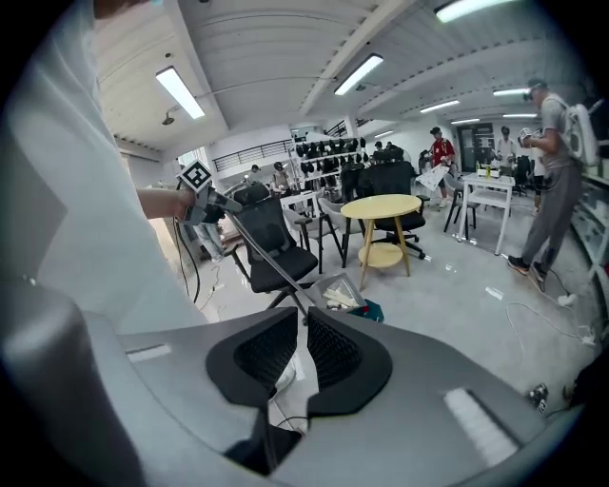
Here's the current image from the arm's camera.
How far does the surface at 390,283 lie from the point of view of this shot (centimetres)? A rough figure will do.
about 115 centimetres
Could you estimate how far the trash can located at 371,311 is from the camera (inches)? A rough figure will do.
about 30 inches
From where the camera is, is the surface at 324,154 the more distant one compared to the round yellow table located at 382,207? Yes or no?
yes
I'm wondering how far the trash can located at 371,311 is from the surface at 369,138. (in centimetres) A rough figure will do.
about 730 centimetres
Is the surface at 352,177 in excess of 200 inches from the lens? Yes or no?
no
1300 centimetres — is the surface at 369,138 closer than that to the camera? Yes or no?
yes
